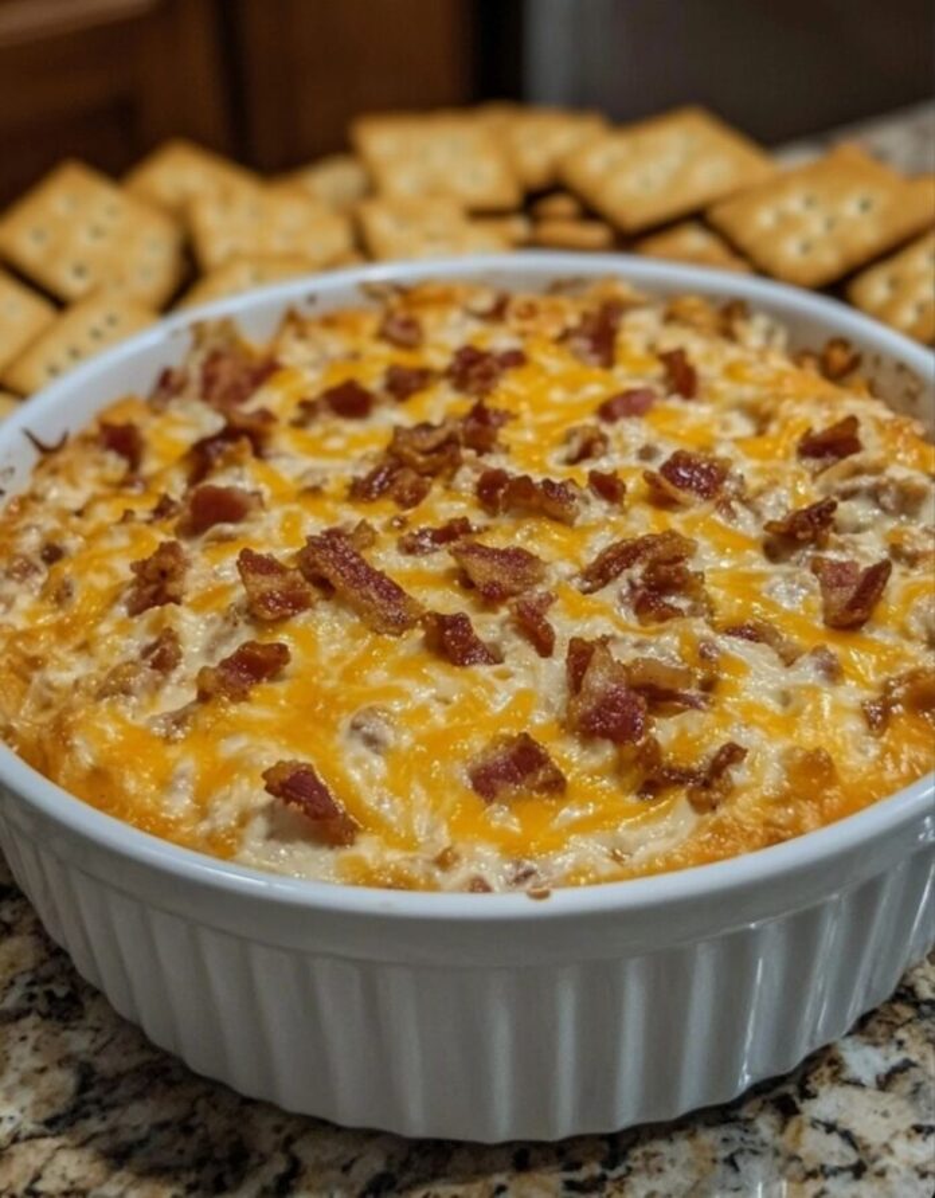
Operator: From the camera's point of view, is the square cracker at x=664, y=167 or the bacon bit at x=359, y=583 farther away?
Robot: the square cracker
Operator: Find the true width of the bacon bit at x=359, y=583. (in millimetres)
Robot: 9 mm
